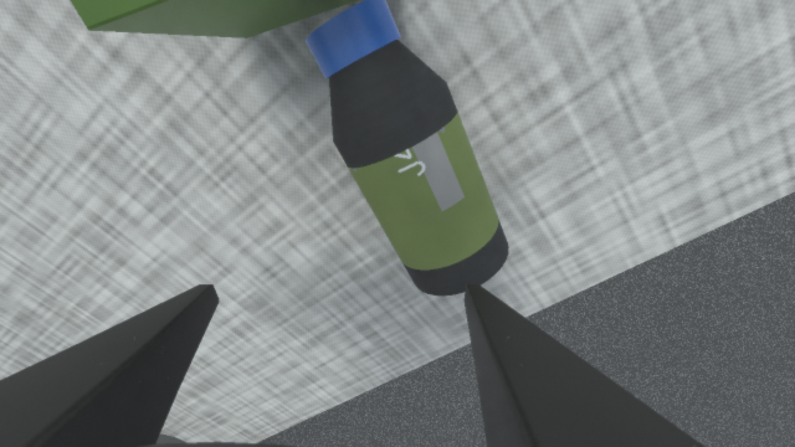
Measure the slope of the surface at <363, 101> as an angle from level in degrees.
28

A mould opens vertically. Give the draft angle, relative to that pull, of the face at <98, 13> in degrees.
90

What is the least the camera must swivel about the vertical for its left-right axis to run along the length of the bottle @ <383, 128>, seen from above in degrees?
64

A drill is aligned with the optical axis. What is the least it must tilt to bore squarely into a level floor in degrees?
29

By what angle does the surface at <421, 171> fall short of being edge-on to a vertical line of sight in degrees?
78

